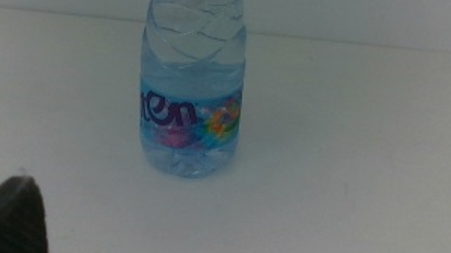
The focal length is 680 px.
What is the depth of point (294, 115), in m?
0.531
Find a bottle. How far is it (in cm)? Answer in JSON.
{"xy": [194, 37], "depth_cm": 39.8}
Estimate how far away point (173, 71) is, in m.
0.404
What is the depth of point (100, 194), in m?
0.423
